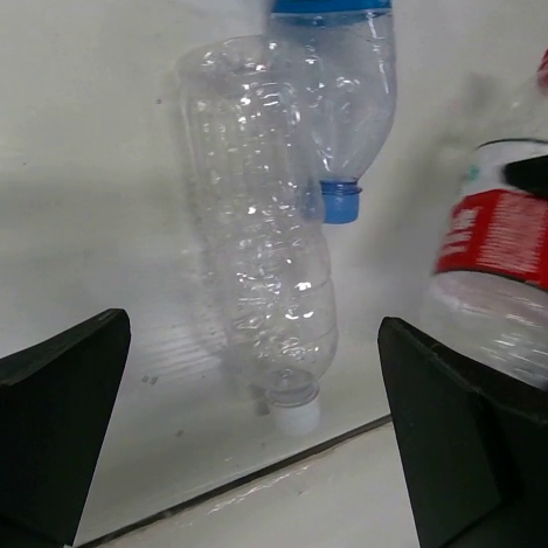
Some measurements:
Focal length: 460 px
Prompt: Which of the unlabelled bottle at pixel <257, 233> and the blue-labelled bottle at pixel <339, 94> is closer to the fingertips of the robot arm?
A) the unlabelled bottle B) the blue-labelled bottle
Response: A) the unlabelled bottle

Prompt: how far till the fingertips are even with the red-labelled bottle at pixel <503, 250>
A) 7 cm B) 12 cm
Response: A) 7 cm

Prompt: how far sideways is the red-labelled bottle at pixel <503, 250> from the tool tip
A) left: 12 cm B) right: 12 cm
Response: B) right: 12 cm

